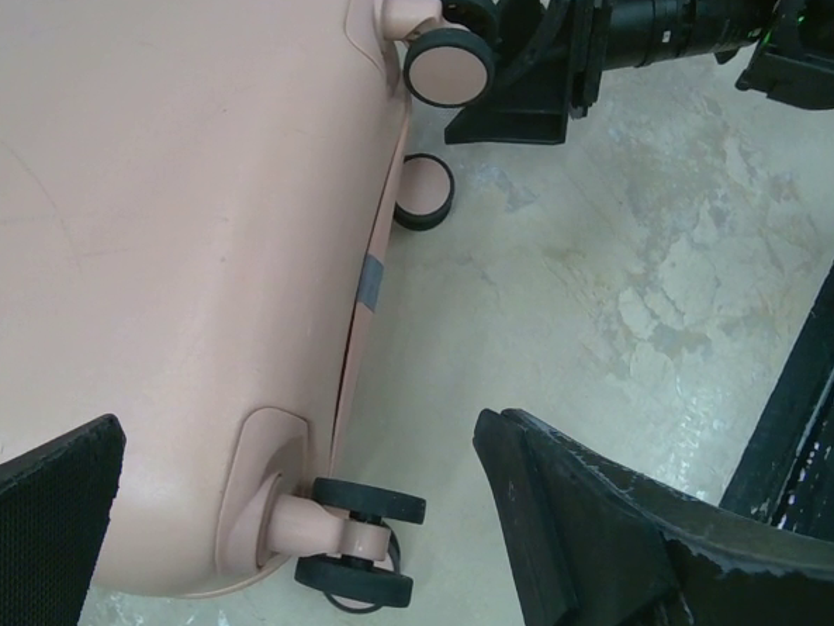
(1) Could a parallel gripper set to 3.7 centimeters close around the wheel at <449, 55>? Answer yes or no.
Solution: no
